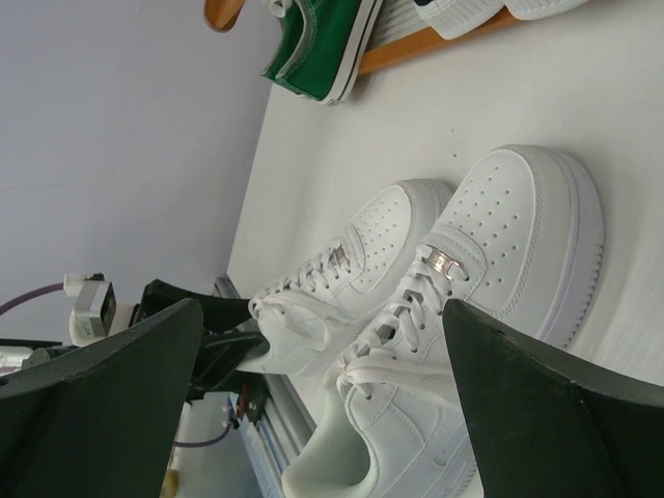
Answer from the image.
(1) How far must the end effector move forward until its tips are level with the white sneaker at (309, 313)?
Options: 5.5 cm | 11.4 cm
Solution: 11.4 cm
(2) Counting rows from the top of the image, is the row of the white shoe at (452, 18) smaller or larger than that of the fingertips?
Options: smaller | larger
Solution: smaller
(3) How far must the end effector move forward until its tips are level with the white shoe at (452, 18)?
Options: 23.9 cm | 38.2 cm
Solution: 23.9 cm
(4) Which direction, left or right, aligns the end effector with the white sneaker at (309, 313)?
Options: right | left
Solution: left
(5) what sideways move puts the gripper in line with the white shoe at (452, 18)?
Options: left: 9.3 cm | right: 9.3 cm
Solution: right: 9.3 cm
